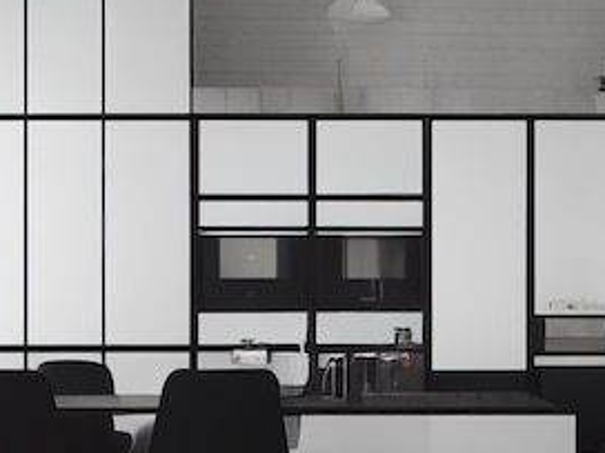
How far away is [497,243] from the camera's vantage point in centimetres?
774

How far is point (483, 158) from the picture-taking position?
7.75m

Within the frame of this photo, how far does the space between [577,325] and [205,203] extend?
2251 mm

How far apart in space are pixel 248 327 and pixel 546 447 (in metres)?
2.96

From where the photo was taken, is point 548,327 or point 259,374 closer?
point 259,374

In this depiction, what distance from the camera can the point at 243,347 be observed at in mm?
7546

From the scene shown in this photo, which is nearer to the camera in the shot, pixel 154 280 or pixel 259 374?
pixel 259 374

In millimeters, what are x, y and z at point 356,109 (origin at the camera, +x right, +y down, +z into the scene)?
(328, -701, 8122)

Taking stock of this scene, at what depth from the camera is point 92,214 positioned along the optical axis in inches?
305

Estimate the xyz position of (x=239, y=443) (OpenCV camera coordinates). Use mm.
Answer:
(-211, 723, 4495)

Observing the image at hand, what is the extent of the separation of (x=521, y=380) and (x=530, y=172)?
1207 millimetres

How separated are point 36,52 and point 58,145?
0.55 m

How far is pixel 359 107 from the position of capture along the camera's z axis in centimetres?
812

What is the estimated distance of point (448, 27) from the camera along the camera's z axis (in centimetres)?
861

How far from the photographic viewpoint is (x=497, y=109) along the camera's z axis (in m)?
8.29

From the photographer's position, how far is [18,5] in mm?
7799

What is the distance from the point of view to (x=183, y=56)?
306 inches

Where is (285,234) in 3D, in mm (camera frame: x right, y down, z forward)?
(-95, 45, 7764)

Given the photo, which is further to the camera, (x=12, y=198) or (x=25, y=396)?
(x=12, y=198)

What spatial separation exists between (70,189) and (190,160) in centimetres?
70

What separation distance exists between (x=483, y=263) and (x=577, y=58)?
1.70 m
